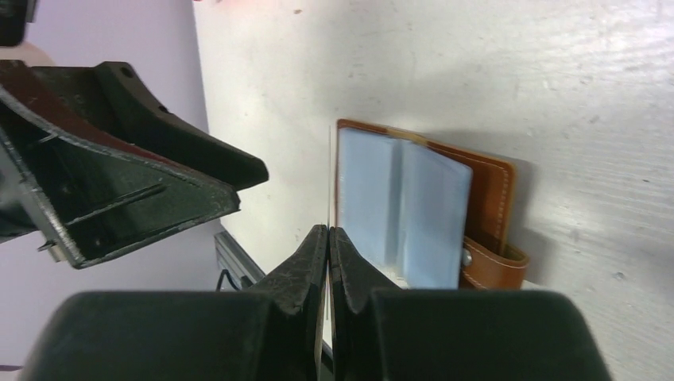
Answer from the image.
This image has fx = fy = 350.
> Quick one: depth of the spot at (157, 244) (centimeters)?
71.8 cm.
> depth of the spot at (383, 38)
(Unit: centimeters)
22.7 cm.
> What distance separates the spot at (67, 89) from the camera (centimeters)?
18.7 cm.
> Estimate the camera's range to the spot at (129, 195). (Unit: centimeters)
17.1 cm.
> Along the viewing direction, how far away is the spot at (60, 182) (centimeters)?
16.6 cm.
